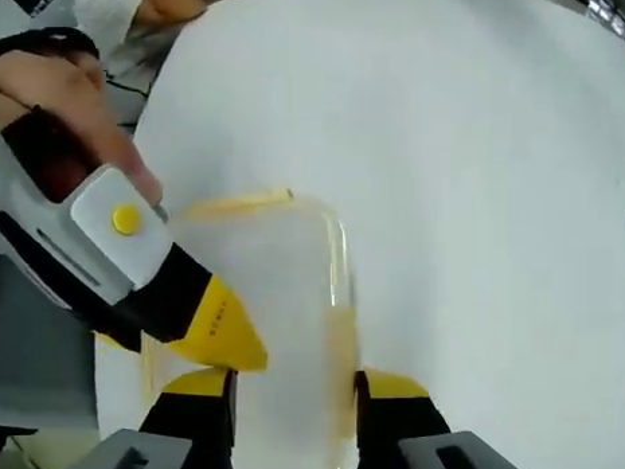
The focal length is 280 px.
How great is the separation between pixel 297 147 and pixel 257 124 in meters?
0.05

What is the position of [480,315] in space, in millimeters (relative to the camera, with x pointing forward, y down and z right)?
(172, 55, 121)

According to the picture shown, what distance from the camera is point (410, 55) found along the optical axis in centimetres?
25.7

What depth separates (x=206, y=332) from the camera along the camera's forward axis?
0.08 metres

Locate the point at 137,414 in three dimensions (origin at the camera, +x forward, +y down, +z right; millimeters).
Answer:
(189, 168, -160)

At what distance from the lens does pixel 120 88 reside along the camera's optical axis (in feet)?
0.96

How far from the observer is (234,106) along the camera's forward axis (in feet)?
0.90

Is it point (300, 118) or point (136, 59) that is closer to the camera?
point (300, 118)

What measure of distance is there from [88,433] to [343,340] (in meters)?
0.30

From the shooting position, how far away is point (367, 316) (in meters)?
0.19

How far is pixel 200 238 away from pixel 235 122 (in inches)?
4.83

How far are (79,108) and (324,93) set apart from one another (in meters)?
0.24

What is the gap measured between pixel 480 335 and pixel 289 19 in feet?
1.41

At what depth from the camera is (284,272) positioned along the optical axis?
20.8 cm

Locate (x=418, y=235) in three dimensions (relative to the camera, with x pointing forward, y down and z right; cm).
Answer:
(19.8, 0.0, 7.7)

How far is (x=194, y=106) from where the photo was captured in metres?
0.29

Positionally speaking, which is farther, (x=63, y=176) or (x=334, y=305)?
(x=334, y=305)

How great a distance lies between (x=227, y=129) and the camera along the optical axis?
0.866 feet

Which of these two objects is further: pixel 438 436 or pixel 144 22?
pixel 144 22

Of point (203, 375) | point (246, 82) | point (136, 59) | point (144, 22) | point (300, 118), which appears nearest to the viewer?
point (203, 375)

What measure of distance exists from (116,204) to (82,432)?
312mm

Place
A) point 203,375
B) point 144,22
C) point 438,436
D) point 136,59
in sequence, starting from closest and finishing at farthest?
point 438,436 < point 203,375 < point 144,22 < point 136,59

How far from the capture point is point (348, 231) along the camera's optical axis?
0.21 metres
